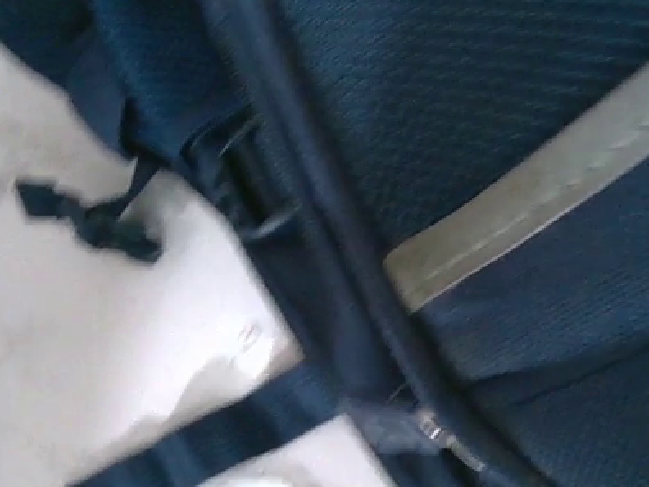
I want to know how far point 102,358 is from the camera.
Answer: It's roughly 27.4 centimetres from the lens.
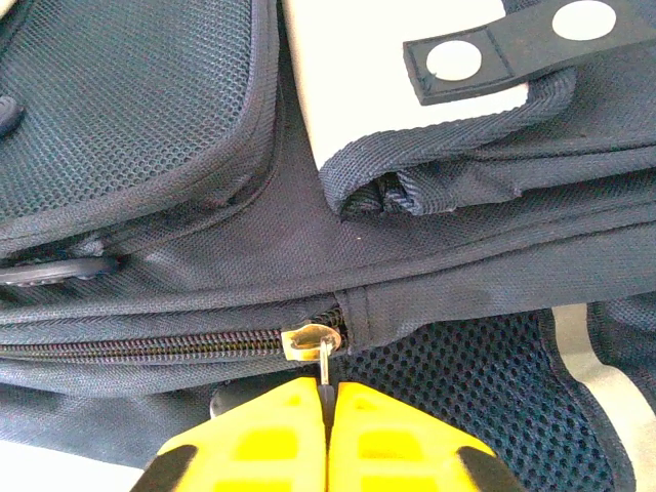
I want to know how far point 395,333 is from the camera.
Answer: It's roughly 10.4 centimetres from the lens.
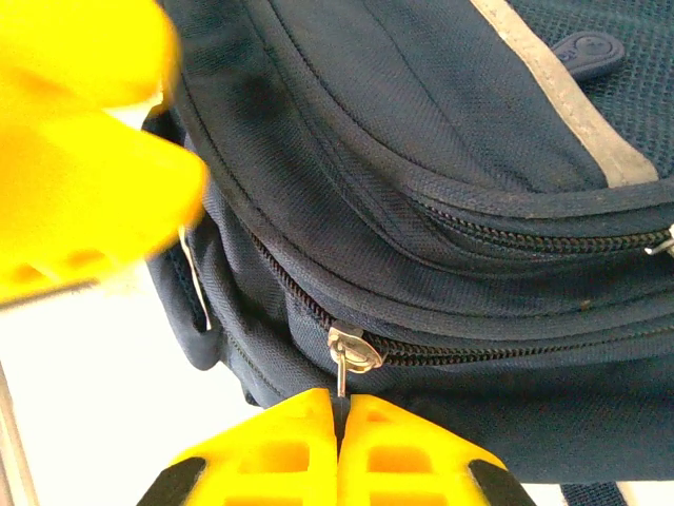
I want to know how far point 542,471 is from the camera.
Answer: It's roughly 9.6 centimetres from the lens.
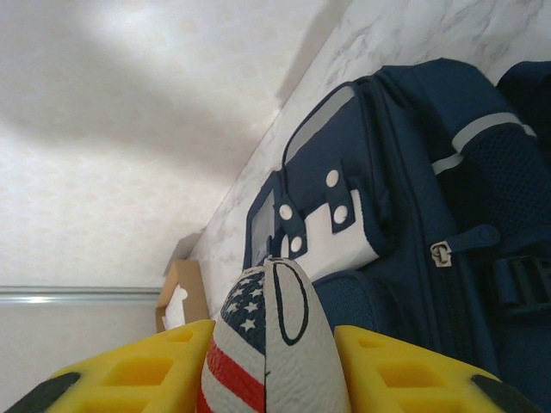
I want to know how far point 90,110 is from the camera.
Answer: It's roughly 49.6 centimetres from the lens.
